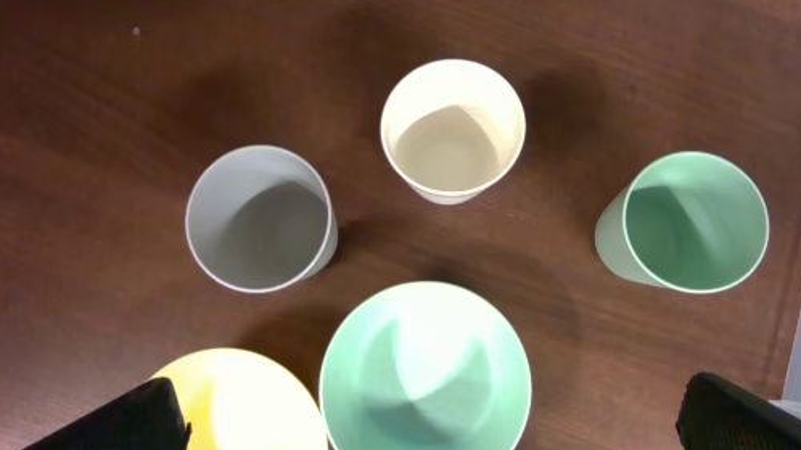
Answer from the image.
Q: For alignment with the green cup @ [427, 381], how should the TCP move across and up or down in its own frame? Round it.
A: 0.01 metres left, 0.17 metres down.
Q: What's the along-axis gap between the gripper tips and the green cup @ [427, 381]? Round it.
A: 0.19 metres forward.
